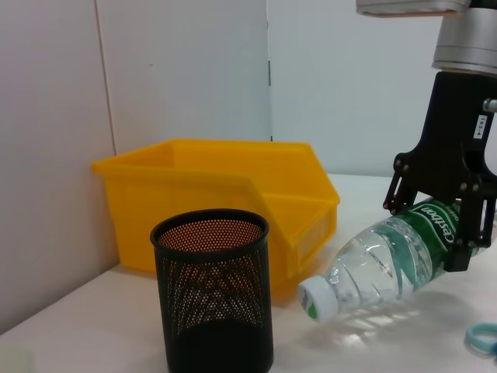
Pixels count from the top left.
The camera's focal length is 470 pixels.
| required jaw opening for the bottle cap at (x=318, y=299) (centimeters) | 2.5 |
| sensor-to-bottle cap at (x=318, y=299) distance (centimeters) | 32.3 |
